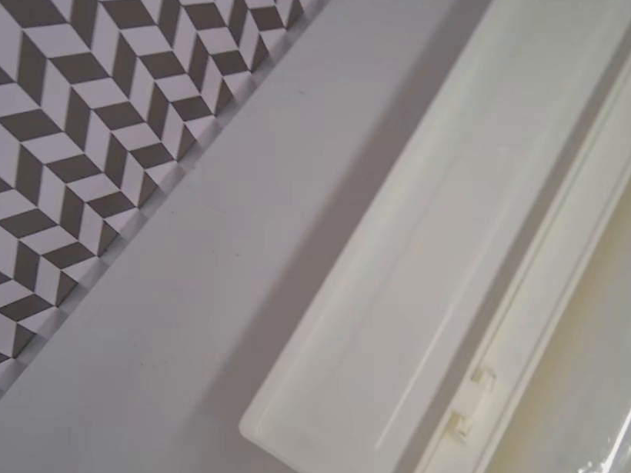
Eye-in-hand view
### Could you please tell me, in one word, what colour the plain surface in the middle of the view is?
Grey

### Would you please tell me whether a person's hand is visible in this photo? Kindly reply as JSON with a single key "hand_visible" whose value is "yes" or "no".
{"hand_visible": "no"}

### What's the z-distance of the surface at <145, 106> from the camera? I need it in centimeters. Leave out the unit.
41.7

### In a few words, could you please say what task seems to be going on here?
Possibly opening or closing a plastic case

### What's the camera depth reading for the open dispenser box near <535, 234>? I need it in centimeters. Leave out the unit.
22.9

